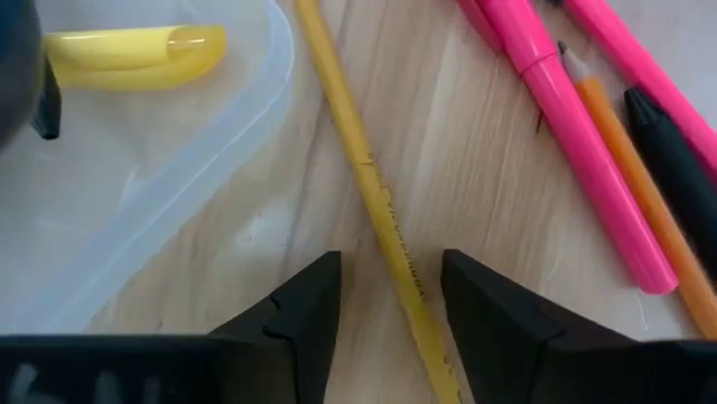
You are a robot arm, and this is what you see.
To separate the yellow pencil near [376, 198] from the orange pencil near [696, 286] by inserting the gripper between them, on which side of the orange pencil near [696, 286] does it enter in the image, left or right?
Left
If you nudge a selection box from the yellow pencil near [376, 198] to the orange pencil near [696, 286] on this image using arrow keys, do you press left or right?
Right
